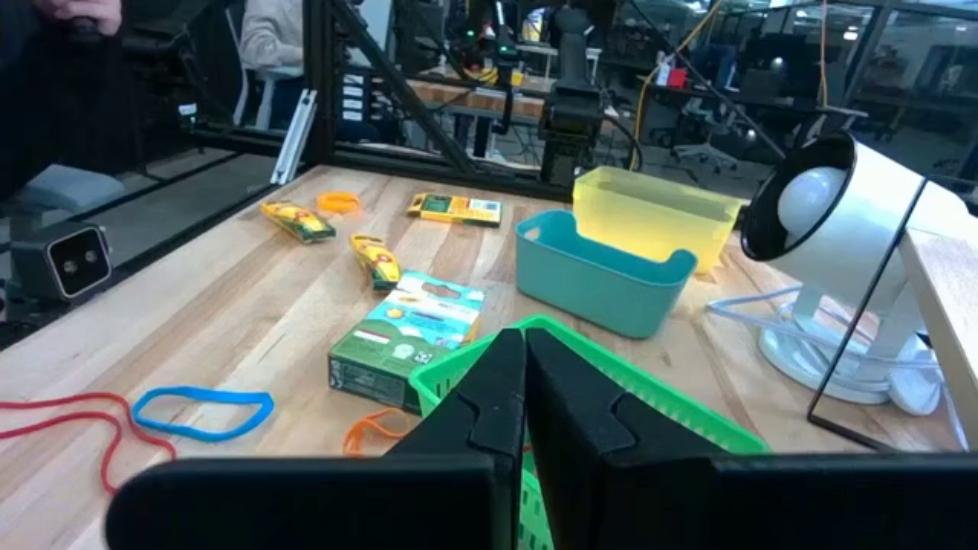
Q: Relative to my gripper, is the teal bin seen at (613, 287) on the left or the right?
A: right
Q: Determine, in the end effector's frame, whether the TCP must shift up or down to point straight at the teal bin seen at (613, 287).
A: down
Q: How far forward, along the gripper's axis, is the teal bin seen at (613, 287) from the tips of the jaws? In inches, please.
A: 11.2
